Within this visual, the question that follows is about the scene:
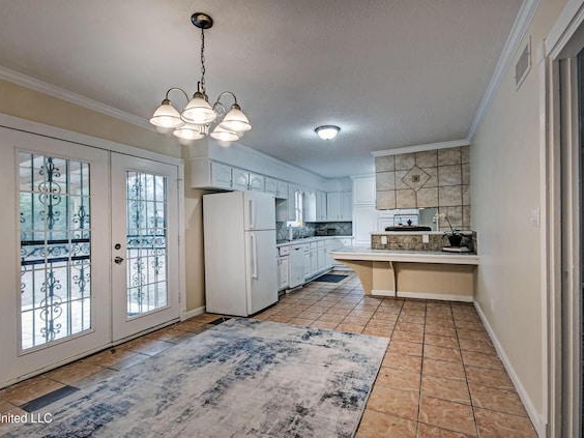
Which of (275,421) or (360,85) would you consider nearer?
(275,421)

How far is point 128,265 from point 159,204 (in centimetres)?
80

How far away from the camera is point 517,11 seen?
6.06 ft

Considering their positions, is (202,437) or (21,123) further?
(21,123)

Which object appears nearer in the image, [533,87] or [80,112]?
[533,87]

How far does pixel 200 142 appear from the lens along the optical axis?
13.7 ft

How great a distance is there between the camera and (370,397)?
2.17 metres

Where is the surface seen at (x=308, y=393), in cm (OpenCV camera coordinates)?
(12, 125, 222)

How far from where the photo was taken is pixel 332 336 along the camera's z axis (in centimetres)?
334

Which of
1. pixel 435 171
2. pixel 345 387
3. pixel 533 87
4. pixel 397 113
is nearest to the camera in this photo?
pixel 533 87

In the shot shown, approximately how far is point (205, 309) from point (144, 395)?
224 cm

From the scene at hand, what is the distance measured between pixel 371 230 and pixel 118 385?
618 cm

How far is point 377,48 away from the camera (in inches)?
87.1

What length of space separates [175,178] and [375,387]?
128 inches

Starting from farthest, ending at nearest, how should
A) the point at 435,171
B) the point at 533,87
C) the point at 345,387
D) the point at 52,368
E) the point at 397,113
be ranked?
1. the point at 435,171
2. the point at 397,113
3. the point at 52,368
4. the point at 345,387
5. the point at 533,87

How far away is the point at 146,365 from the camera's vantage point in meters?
2.75

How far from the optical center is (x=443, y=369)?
254 cm

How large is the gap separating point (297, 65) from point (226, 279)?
2.91 m

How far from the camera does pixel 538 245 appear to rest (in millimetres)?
1690

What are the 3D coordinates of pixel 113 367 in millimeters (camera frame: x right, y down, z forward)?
(-1588, 1318, 2777)

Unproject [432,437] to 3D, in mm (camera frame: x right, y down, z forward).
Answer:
(793, 1234, 1750)

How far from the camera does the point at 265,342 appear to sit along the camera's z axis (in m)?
3.22

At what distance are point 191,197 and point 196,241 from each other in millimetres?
628
